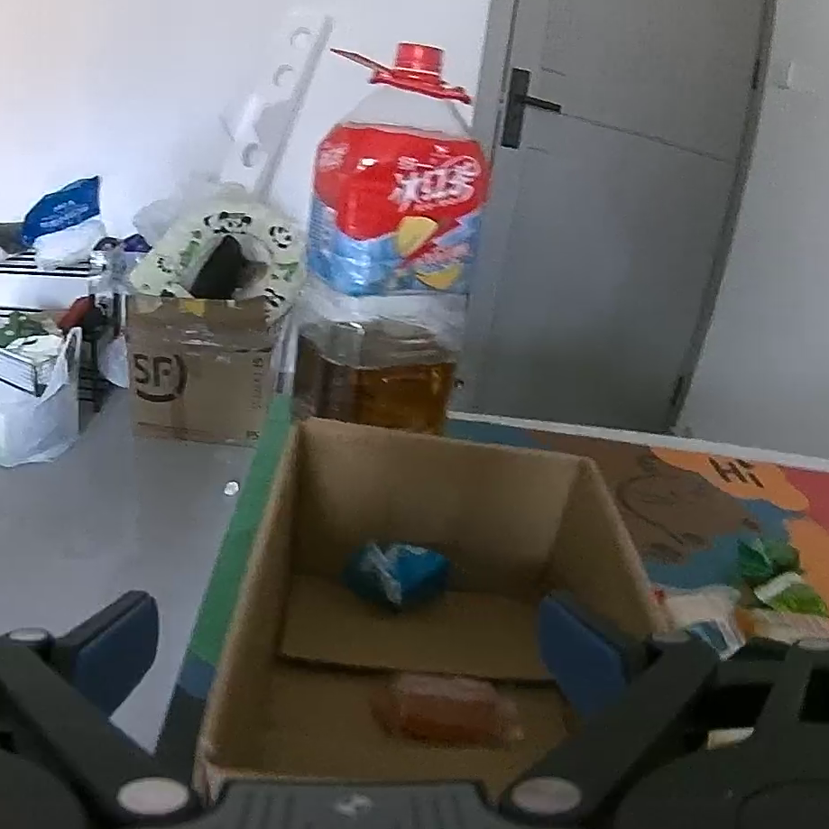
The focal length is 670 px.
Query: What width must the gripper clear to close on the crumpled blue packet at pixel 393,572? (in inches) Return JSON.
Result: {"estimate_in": 1.4}
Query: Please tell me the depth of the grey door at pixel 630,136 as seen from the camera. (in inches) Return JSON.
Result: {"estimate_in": 66.4}
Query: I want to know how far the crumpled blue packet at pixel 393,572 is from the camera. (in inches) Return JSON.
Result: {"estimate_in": 13.5}
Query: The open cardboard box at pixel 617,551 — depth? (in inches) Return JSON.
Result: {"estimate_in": 10.8}
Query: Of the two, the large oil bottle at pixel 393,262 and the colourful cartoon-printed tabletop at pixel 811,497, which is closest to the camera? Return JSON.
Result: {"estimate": "large oil bottle"}
